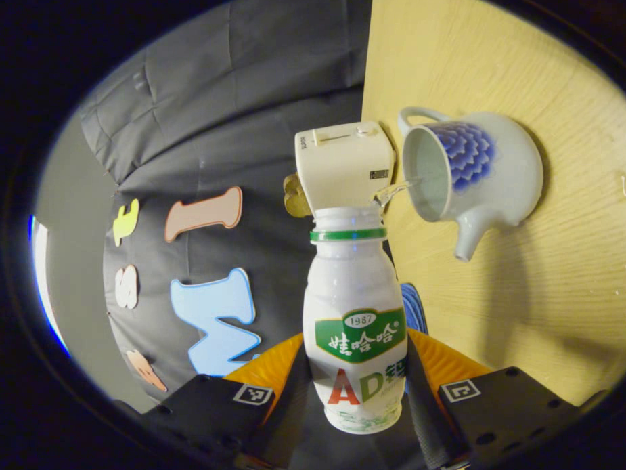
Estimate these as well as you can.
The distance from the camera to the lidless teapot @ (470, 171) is 0.088 meters.
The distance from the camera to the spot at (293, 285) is 0.507 meters.
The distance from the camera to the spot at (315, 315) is 0.095 meters.
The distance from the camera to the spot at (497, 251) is 0.151 meters.
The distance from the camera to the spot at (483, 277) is 0.176 meters.
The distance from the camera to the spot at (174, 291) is 0.565 meters.
